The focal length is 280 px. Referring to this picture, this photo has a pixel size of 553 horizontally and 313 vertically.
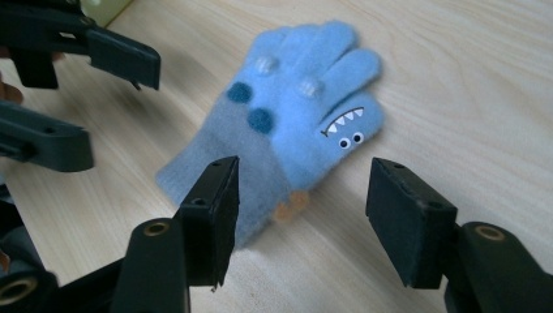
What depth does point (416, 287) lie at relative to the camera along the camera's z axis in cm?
7.4

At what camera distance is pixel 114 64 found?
0.550 ft

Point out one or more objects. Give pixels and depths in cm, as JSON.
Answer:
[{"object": "fuzzy light-blue knitted glove", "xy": [287, 123], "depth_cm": 15.4}]

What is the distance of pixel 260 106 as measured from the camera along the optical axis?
0.160 meters

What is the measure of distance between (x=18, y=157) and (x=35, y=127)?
0.051ft

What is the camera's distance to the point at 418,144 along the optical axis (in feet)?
0.463

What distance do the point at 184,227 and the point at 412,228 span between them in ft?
0.190

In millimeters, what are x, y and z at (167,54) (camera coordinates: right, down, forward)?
(-82, -78, 215)

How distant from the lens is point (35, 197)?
0.697 ft

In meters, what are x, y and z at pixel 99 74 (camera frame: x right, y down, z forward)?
(-0.146, -0.067, 0.233)

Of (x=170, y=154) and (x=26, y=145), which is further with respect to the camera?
(x=170, y=154)

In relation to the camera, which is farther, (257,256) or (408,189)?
(257,256)

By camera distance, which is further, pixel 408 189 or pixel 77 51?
pixel 77 51

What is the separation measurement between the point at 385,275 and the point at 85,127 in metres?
0.232

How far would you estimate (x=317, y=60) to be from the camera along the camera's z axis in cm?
16.4

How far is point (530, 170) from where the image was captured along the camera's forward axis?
0.124 meters

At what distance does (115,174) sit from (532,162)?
0.235m

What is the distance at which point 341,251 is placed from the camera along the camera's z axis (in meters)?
0.137
